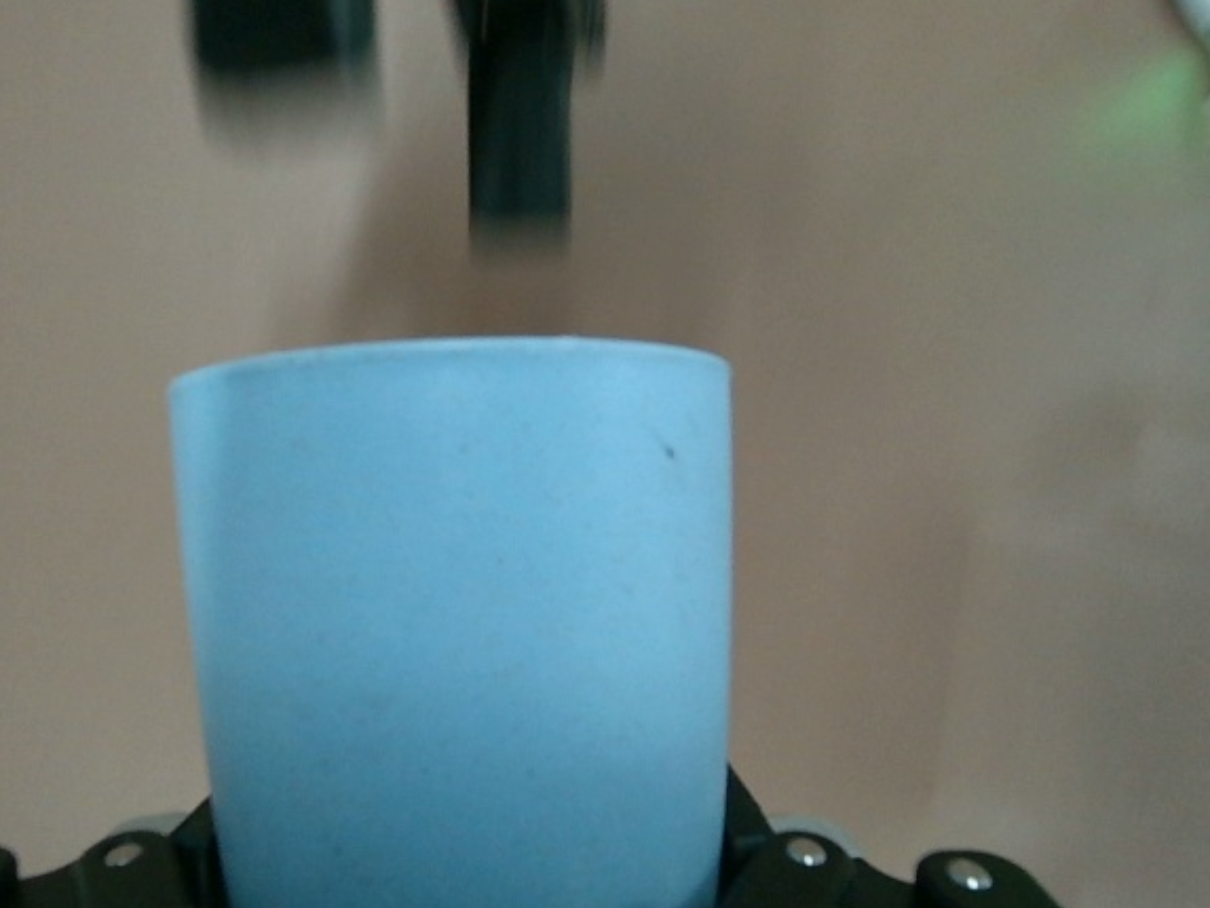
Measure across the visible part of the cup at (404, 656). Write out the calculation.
Physical size ≈ 6.5 cm
Opposite edges: (195, 656), (727, 656)
Size in pixels = 727 - 195 = 532 px
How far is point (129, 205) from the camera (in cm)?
43.5
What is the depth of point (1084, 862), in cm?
51.0
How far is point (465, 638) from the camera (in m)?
0.081
